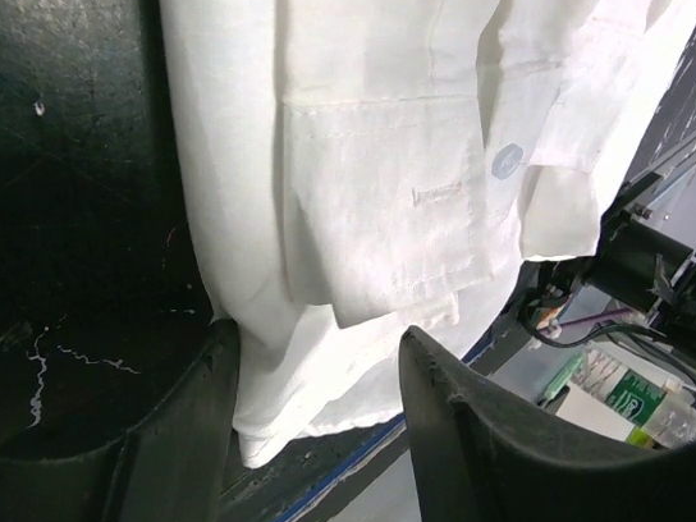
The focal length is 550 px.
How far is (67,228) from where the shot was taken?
0.102 metres

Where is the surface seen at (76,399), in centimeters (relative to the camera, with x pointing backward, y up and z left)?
(-12.7, -3.3, 6.4)

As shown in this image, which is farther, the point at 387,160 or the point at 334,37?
the point at 387,160

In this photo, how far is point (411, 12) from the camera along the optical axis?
12.4cm

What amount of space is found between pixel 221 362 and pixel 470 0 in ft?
0.341

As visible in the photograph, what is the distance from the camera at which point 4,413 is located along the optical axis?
0.113m

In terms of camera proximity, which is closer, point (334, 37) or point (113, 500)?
point (113, 500)

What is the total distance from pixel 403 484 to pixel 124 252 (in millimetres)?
372

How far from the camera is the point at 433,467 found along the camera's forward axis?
99 millimetres

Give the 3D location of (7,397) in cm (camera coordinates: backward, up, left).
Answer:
(-11.2, -2.9, 7.1)

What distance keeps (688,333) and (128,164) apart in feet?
1.365

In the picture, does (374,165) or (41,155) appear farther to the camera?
(374,165)

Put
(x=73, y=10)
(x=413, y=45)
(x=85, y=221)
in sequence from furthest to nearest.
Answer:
(x=413, y=45), (x=85, y=221), (x=73, y=10)

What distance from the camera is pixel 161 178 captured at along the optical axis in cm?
11.3

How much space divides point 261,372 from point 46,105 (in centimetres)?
9.1

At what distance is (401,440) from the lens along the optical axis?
354 mm

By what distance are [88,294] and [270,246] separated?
41 millimetres

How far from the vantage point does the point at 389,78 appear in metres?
0.129

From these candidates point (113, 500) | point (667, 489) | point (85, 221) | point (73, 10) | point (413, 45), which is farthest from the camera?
point (413, 45)

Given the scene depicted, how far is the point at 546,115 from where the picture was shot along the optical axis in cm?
19.8

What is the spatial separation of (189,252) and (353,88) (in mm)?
53

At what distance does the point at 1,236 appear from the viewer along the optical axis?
0.094m

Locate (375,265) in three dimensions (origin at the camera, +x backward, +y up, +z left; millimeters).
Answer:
(-146, -1, -7)
